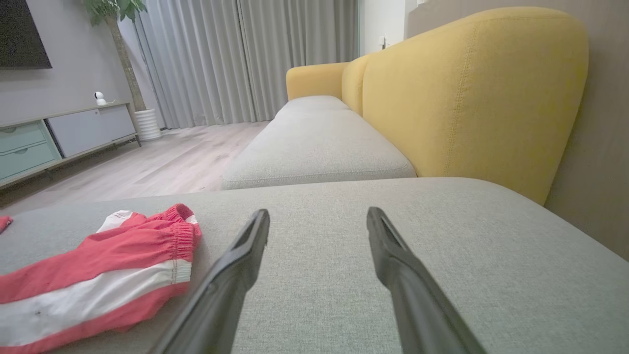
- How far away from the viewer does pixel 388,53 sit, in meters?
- The depth is 1.013 meters.
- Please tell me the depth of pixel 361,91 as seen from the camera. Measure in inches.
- 63.1 inches or so.
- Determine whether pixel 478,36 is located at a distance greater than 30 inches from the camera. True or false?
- false
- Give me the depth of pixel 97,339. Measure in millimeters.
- Estimated at 203 millimeters.
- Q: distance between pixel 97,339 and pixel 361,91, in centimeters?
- That's roughly 170.1 centimeters.
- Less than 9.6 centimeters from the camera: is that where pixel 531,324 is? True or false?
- false
